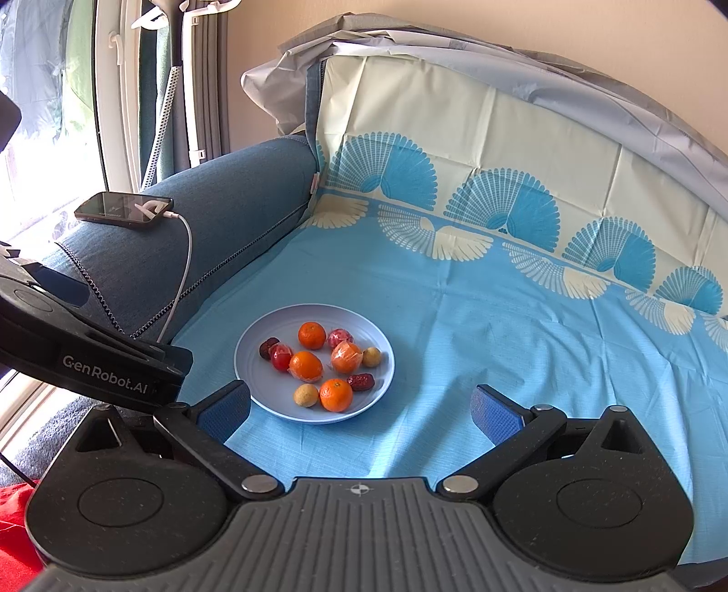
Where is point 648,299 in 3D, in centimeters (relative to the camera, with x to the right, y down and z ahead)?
(70.2, -1.2, 61.4)

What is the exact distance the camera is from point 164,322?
1.344 ft

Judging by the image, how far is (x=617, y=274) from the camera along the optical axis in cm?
66.1

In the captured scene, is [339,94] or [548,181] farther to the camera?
[339,94]

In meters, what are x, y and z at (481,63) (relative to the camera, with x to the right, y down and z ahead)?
(0.254, -0.511, 0.558)

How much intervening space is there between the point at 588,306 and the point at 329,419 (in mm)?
558

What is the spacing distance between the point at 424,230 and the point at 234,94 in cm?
83.2

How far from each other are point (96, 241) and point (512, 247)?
784 millimetres

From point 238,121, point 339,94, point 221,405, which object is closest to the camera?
point 221,405

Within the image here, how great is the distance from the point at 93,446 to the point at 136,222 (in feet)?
1.33

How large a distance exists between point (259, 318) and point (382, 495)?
42.1 cm

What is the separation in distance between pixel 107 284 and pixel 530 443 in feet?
1.42

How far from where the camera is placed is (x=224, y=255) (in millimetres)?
530

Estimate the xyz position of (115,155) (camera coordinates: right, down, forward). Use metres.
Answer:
(-0.861, -0.525, 0.877)

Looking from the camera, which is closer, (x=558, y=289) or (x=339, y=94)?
(x=558, y=289)

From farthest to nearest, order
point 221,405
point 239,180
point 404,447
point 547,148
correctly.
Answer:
point 547,148, point 239,180, point 404,447, point 221,405

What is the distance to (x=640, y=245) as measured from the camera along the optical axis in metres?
0.61

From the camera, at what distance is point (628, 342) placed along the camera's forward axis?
1.646ft

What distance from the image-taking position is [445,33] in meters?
0.60

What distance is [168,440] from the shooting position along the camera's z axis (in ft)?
0.24

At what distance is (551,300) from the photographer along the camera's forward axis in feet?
1.92

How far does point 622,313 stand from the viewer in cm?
56.8

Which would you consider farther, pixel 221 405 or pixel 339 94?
pixel 339 94
